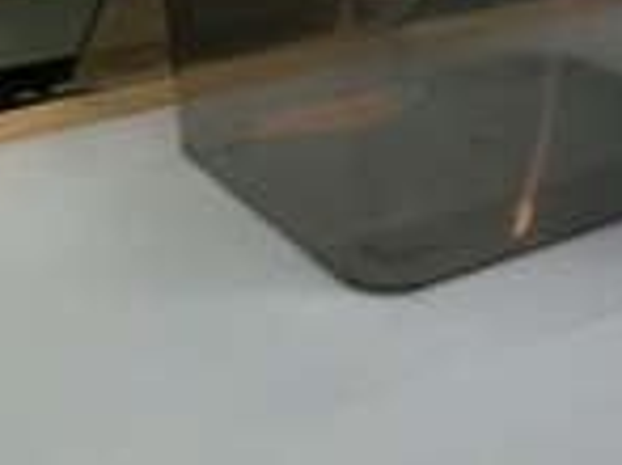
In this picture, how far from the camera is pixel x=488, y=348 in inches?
11.1

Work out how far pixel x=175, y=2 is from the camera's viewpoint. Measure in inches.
14.7

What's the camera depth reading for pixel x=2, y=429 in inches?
9.8

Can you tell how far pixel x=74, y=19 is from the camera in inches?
69.9

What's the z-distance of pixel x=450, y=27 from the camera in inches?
10.6

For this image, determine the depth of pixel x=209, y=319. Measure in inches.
11.7

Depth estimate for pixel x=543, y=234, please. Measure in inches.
13.0

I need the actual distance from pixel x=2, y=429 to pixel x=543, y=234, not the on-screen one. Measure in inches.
7.6

